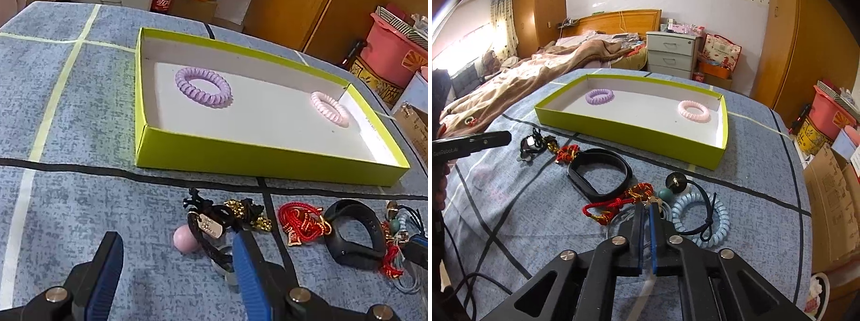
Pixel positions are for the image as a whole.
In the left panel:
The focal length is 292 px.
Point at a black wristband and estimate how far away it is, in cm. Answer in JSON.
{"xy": [353, 233], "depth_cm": 19.7}
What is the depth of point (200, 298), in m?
0.138
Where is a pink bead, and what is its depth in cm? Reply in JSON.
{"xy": [184, 239], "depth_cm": 15.0}
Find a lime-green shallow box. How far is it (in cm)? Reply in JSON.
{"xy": [257, 157], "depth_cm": 18.8}
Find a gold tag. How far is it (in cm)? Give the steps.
Pixel: (212, 226)
Edge pixels: (194, 217), (222, 235)
Apparent size = sqrt((222 - 194)^2 + (235 - 217)^2) = 33 px
Actual size ≈ 1.8 cm
Depth = focal length * actual size / apparent size = 292 * 1.8 / 33 = 15.9 cm
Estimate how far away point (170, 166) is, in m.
0.186
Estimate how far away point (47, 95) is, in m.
0.205
